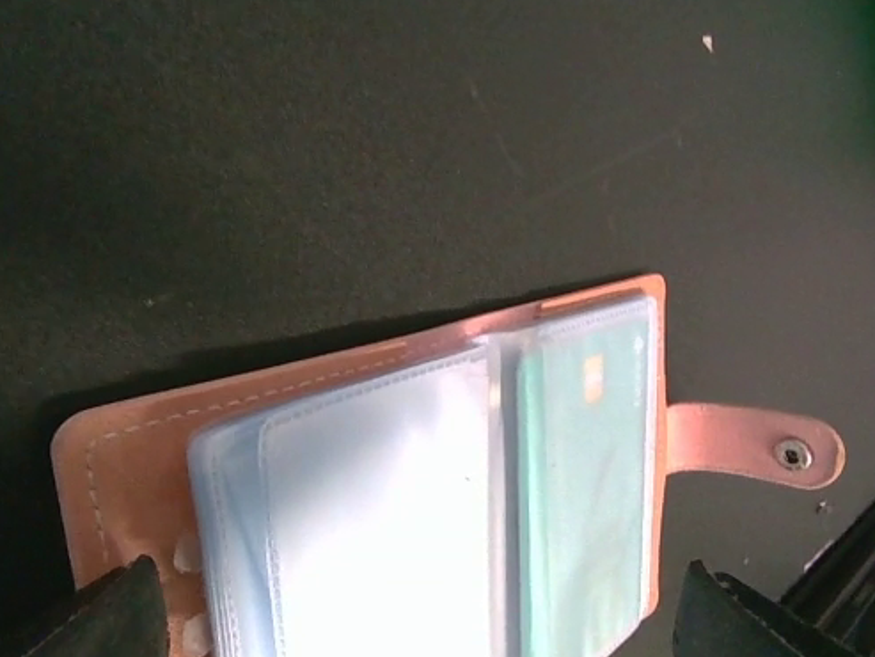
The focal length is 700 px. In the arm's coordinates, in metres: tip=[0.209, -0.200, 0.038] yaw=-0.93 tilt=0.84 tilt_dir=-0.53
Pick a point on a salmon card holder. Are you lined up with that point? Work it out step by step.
Salmon card holder: pixel (421, 512)
Going straight down, the gripper lands at: (323, 559)
Offset right in the image ≈ 0.021 m
Offset up in the image ≈ 0.003 m
Image right, in the arm's axes = (cos(yaw), sin(yaw)) = (cos(-0.93), sin(-0.93)) = (0.598, -0.802)
Image up, in the arm's axes = (-sin(yaw), cos(yaw)) = (0.802, 0.598)
Move = offset right · image right + offset up · image up = 0.021 · (0.598, -0.802) + 0.003 · (0.802, 0.598) = (0.015, -0.015) m
New position = tip + move = (0.209, -0.200) + (0.015, -0.015) = (0.224, -0.215) m
Length of the move = √(0.015² + (-0.015)²) = 0.021 m
Lined up (within 0.02 m)? 0.021 ≥ 0.02, so no
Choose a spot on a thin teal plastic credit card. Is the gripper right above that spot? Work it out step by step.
Thin teal plastic credit card: pixel (586, 368)
Going straight down, the gripper lands at: (323, 559)
Offset right in the image ≈ 0.075 m
Offset up in the image ≈ 0.022 m
Image right, in the arm's axes = (cos(yaw), sin(yaw)) = (cos(-0.93), sin(-0.93)) = (0.598, -0.802)
Image up, in the arm's axes = (-sin(yaw), cos(yaw)) = (0.802, 0.598)
Move = offset right · image right + offset up · image up = 0.075 · (0.598, -0.802) + 0.022 · (0.802, 0.598) = (0.062, -0.047) m
New position = tip + move = (0.209, -0.200) + (0.062, -0.047) = (0.271, -0.247) m
Length of the move = √(0.062² + (-0.047)²) = 0.078 m
Lined up (within 0.02 m)? 0.078 ≥ 0.02, so no
